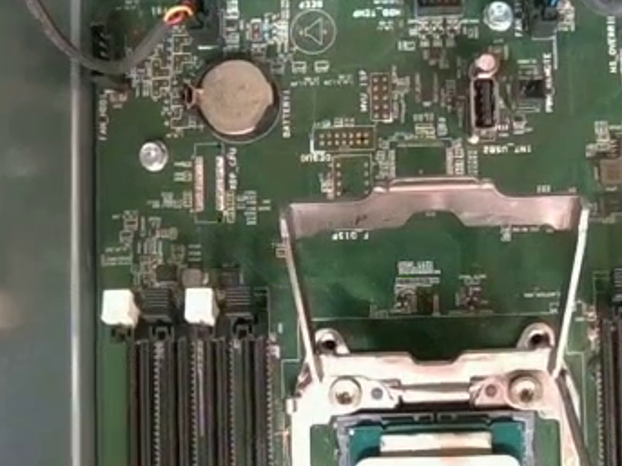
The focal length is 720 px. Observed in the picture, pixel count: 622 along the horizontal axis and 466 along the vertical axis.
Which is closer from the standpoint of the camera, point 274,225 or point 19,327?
point 19,327

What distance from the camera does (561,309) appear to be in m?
0.183

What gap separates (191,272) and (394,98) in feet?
0.235

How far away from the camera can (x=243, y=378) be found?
0.192m

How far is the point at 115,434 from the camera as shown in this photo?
0.198 meters

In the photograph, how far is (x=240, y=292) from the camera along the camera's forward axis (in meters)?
0.191

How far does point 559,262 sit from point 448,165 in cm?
3.9

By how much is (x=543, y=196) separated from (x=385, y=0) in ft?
0.225

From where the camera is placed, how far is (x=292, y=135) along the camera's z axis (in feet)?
0.646

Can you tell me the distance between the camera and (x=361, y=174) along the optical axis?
0.194 meters

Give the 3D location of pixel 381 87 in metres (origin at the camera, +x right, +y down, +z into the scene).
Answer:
(0.019, -0.039, 0.194)

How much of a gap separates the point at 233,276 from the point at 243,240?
1.0cm

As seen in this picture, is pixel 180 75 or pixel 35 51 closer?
pixel 35 51

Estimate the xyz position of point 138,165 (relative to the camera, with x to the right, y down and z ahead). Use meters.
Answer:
(-0.046, -0.018, 0.203)

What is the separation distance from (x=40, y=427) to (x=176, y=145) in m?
0.078

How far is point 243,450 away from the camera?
0.193m

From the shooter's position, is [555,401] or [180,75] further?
[180,75]

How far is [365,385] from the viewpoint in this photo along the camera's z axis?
186 millimetres

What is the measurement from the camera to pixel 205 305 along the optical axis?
0.587 feet

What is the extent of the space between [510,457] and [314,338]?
0.059 m

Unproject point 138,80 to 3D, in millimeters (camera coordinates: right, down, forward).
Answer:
(-46, -42, 204)
